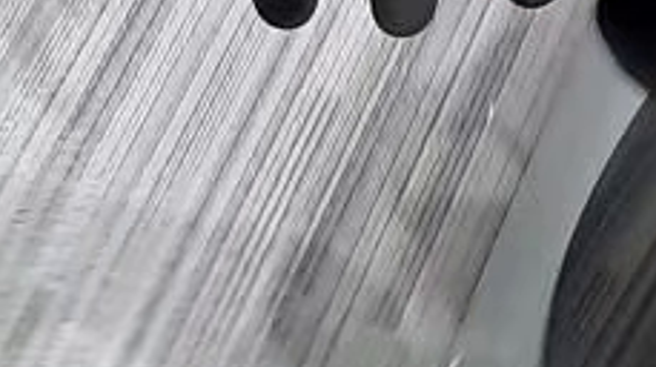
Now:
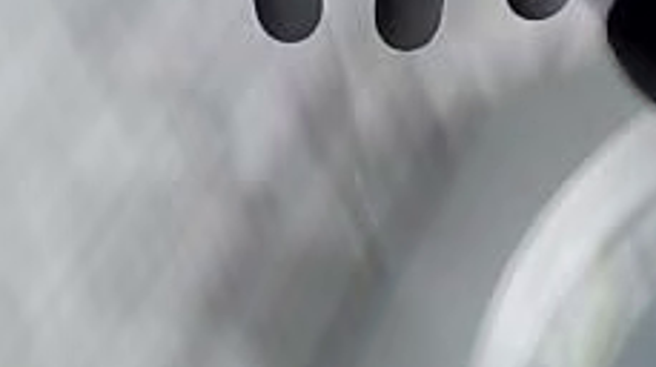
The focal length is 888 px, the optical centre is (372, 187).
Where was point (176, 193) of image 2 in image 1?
[281, 147]
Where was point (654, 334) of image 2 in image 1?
out of view
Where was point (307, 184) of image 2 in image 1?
[426, 127]
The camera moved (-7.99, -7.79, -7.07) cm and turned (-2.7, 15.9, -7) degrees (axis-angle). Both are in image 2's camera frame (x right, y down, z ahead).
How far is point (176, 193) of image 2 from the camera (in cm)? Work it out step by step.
In image 1: (281, 147)
Lens distortion: small
With the camera's turn undone = (281, 147) rotated by (2.7, -15.9, 7) degrees = (26, 73)
Parallax in x = 26 - 176 = -150 px
Pixels from centre = 26 - 372 = -346 px
Depth = (focal length * move right - pixels from centre * move ahead) / parallax = (888 * (-7.99) - (-346) * (-7.07)) / (-150) = (-7095.12 - 2446.22) / (-150) = -9541.34 / (-150) = 63.6 cm
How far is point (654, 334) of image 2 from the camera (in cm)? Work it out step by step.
In image 1: out of view, so can't triangulate
Depth by eye: about 53.9 cm
